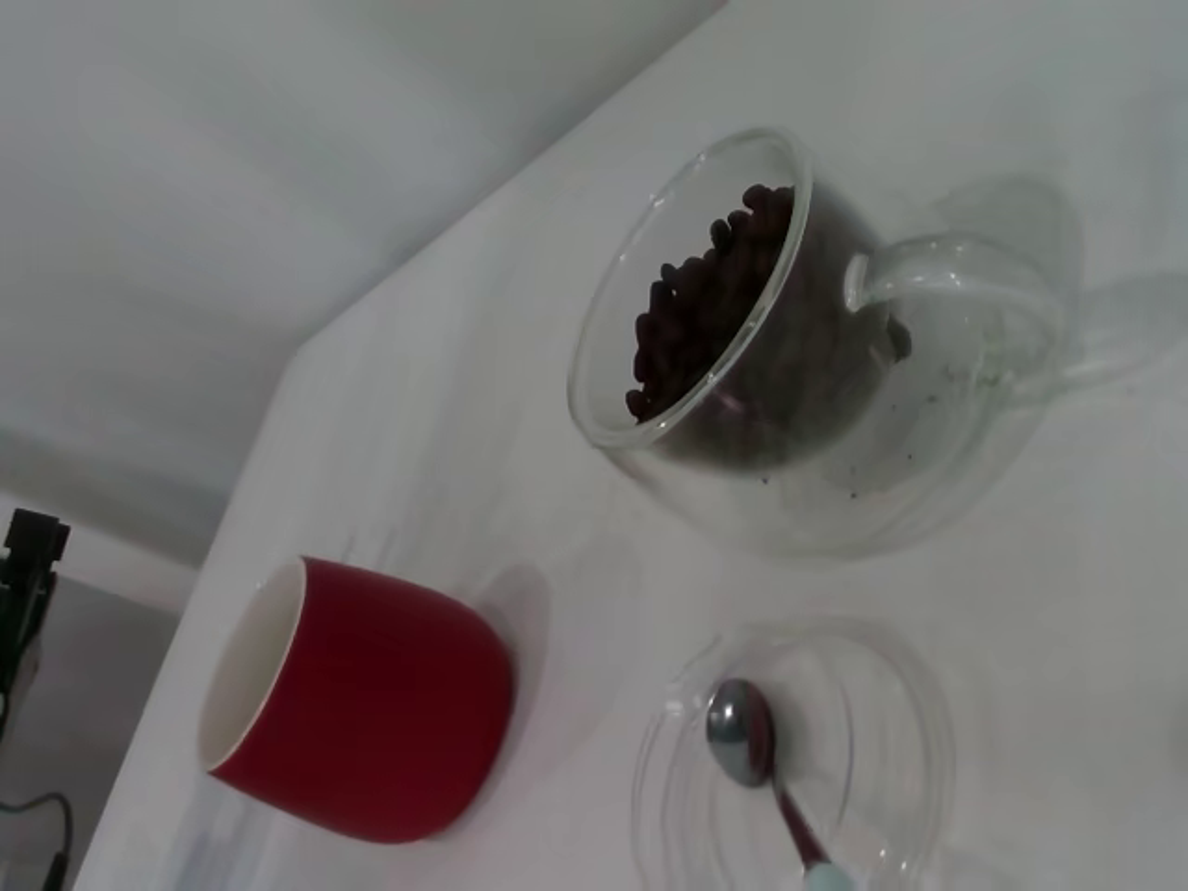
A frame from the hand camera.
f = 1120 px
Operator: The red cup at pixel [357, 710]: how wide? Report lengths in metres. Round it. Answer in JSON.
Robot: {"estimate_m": 0.11}
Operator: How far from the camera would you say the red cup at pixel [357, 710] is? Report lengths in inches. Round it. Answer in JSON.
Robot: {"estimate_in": 14}
